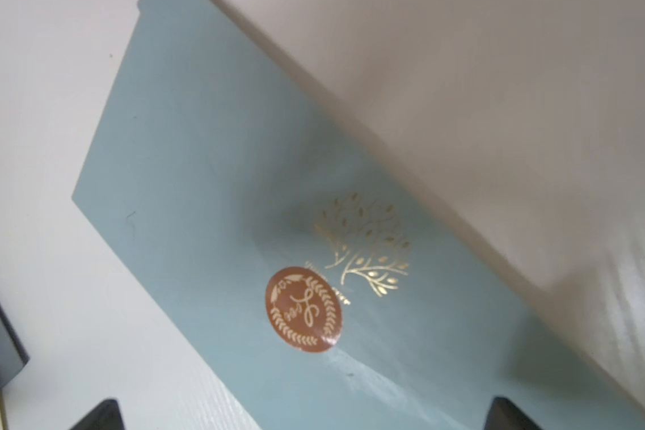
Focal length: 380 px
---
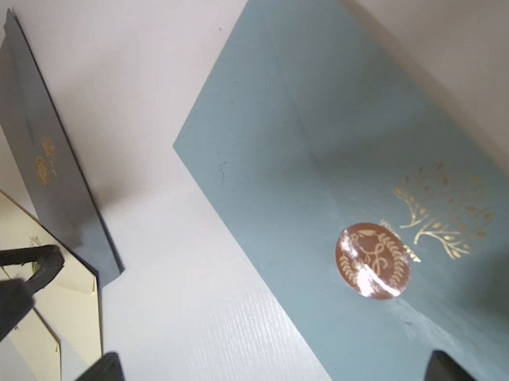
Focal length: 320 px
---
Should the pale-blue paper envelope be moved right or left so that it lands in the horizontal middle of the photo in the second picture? left
